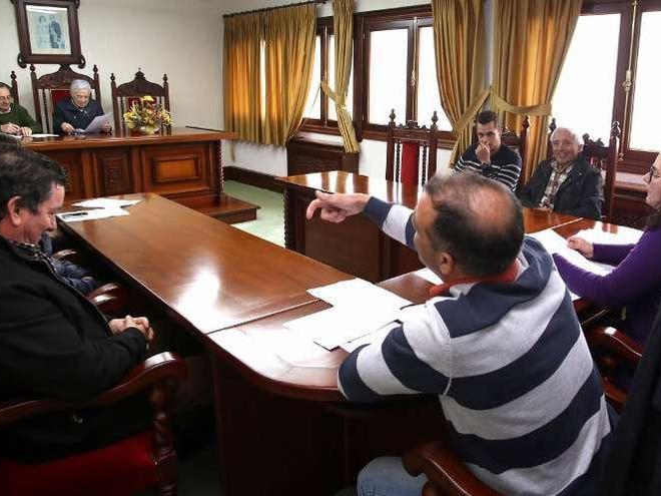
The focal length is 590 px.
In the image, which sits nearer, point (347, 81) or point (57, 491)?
point (57, 491)

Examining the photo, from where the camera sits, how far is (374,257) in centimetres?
319

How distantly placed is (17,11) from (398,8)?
13.6 feet

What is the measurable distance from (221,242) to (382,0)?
4.14 m

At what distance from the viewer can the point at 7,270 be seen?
124 cm

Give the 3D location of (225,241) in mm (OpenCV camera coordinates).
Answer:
(-406, -23, 2284)

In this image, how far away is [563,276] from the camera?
1.81 metres

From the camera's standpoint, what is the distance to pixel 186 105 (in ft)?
25.3

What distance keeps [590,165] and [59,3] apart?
6025 millimetres

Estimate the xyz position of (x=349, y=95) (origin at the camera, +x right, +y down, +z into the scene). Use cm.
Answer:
(20, -161, 622)

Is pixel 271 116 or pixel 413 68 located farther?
pixel 271 116

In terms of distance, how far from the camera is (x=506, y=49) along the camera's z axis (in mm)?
4542

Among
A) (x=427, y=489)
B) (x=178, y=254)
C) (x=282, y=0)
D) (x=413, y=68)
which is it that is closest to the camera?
(x=427, y=489)

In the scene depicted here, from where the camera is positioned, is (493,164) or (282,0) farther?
(282,0)

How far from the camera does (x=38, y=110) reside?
6299mm

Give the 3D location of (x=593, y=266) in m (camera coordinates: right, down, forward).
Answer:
(0.90, 0.06, 2.02)

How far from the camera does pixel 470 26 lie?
4.80 meters

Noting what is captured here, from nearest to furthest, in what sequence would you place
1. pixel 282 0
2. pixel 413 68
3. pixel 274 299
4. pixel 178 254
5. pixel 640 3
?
pixel 274 299, pixel 178 254, pixel 640 3, pixel 413 68, pixel 282 0

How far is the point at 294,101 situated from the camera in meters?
6.69

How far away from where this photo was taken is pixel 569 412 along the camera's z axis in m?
1.02

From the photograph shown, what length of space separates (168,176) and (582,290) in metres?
4.29

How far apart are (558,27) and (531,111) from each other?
0.60 meters

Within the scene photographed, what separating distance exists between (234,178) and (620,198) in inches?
202
